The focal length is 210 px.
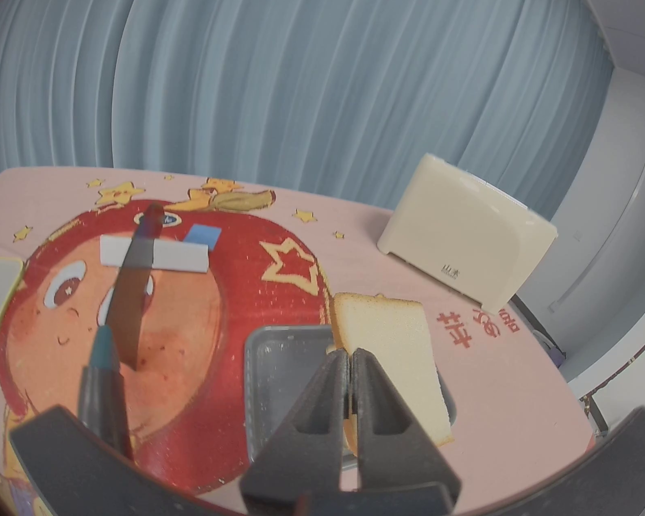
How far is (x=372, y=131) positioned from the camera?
0.813 meters

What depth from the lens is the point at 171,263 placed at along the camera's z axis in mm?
185

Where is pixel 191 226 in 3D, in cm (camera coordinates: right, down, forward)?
(-16.9, -3.9, 25.0)

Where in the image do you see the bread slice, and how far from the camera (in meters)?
[388,349], 0.091 meters

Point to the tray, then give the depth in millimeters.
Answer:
[277,372], 144 millimeters

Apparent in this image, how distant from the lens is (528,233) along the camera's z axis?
0.199 m

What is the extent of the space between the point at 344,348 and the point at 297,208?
0.306 metres

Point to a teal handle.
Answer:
(102, 352)

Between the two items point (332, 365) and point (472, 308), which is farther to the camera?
point (472, 308)

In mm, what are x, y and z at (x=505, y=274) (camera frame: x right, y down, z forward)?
(253, 26, 233)

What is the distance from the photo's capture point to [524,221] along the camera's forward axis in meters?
0.197

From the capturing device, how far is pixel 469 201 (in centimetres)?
22.4

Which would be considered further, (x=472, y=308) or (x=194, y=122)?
(x=194, y=122)

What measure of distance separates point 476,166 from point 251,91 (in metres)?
1.216

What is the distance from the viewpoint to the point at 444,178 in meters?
0.230

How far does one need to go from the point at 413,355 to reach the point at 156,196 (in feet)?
1.249

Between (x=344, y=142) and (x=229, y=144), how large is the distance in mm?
474

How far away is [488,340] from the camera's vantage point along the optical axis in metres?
0.222

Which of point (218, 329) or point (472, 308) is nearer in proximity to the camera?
point (218, 329)

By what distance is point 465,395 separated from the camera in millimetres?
158
